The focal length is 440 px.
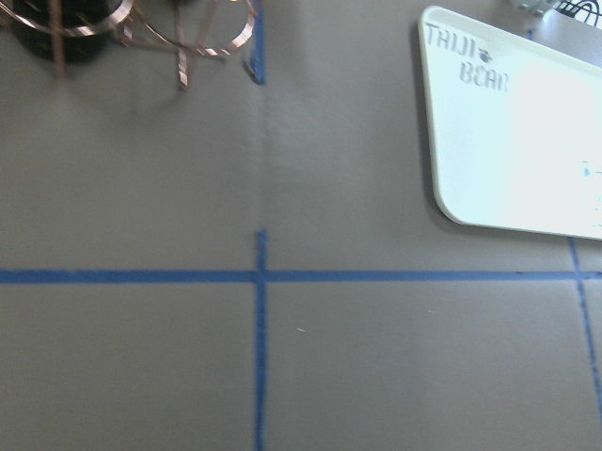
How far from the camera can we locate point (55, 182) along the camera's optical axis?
12.42 inches

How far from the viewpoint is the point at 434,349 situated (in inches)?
15.63

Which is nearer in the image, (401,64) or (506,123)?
(401,64)

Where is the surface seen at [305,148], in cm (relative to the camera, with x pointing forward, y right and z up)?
(40.4, 0.3, 7.3)

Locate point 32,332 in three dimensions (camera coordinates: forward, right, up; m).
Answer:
(0.285, -0.176, -0.068)

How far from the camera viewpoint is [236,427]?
0.32 meters

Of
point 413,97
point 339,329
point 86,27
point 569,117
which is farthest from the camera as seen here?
point 569,117

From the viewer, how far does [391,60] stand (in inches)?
18.77

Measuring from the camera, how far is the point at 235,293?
34.3 centimetres

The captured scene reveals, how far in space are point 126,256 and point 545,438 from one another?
1.364ft

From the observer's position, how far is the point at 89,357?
29.3 centimetres

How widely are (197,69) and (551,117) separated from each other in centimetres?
44.0

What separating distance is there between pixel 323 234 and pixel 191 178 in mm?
122

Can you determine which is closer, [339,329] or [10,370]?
[10,370]

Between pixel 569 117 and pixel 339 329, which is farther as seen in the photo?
pixel 569 117

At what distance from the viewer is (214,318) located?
331 mm

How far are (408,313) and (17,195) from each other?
0.33 metres

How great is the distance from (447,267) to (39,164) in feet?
1.18

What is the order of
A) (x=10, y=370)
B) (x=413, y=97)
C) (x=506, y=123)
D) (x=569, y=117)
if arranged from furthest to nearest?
(x=569, y=117)
(x=506, y=123)
(x=413, y=97)
(x=10, y=370)

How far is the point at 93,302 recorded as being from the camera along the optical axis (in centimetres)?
30.3

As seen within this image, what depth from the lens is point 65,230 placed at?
1.014ft

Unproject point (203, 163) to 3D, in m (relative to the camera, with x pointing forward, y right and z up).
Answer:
(0.362, -0.081, 0.053)

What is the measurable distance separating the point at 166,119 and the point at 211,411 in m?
0.23
